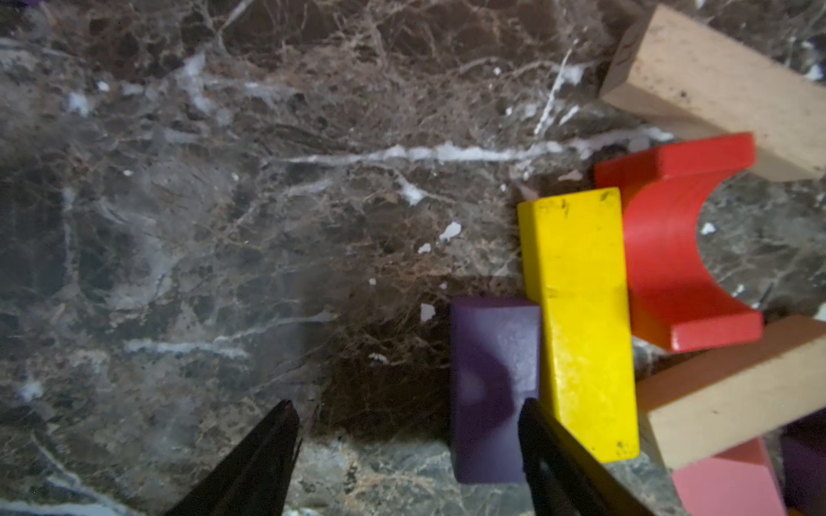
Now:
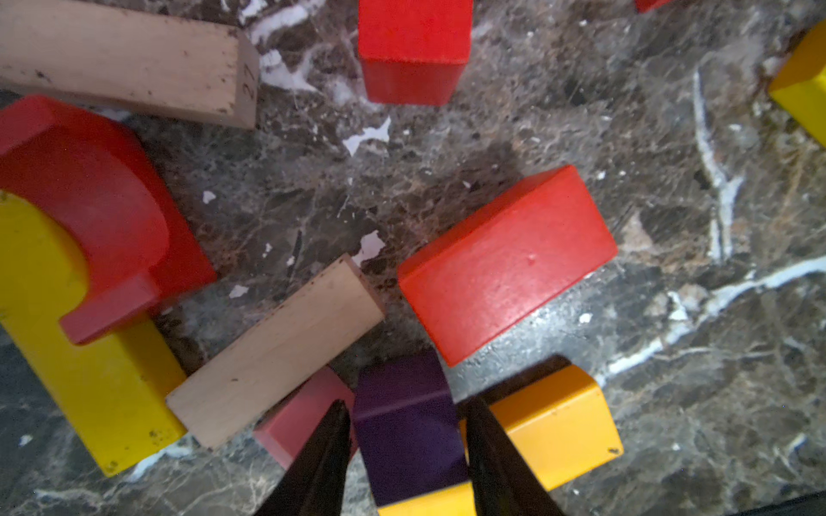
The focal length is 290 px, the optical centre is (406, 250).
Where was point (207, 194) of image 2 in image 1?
[708, 225]
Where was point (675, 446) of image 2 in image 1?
out of view
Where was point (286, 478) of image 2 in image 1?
on the gripper
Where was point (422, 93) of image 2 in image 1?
out of view
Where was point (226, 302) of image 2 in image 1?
hidden
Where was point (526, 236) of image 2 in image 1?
out of view
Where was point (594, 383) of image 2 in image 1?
out of view
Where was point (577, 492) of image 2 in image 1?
out of view
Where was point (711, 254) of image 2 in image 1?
out of view
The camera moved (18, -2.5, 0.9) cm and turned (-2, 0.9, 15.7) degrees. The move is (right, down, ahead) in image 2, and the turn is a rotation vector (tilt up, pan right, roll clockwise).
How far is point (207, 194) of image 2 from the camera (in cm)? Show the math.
Same point in image 1: (708, 225)
Lens distortion: small
With the camera's turn undone = (708, 225) rotated by (2, -0.9, -15.7) degrees = (682, 136)
Parallax in x = 682 − 207 = 475 px
Pixels from centre = 682 − 406 = 276 px
Depth = (focal length × move right − pixels from centre × move ahead) / parallax = (290 × 18 − 276 × 0.9) / 475 = (5220 − 248.4) / 475 = 4971.6 / 475 = 10.5 cm
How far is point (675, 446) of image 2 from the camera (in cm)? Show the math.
Same point in image 1: out of view, so can't triangulate
Depth ≈ 12.5 cm
